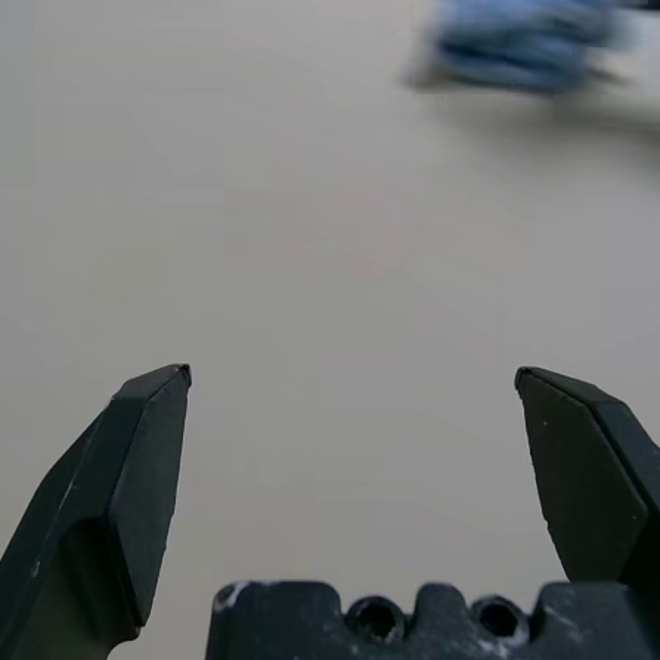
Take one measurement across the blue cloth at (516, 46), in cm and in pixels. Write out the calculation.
True span: about 12.5 cm
Edge pixels: (436, 46), (595, 46)
Span in the image = 595 - 436 = 159 px
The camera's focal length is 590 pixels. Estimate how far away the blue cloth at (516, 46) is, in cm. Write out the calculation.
Depth = focal length * true span / span in the image = 590 * 12.5 / 159 = 46.4 cm
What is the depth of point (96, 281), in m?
0.337
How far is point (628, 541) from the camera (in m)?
0.083
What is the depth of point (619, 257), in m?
0.329
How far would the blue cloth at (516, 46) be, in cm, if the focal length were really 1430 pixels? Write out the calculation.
Depth = focal length * true span / span in the image = 1430 * 12.5 / 159 = 112.4 cm
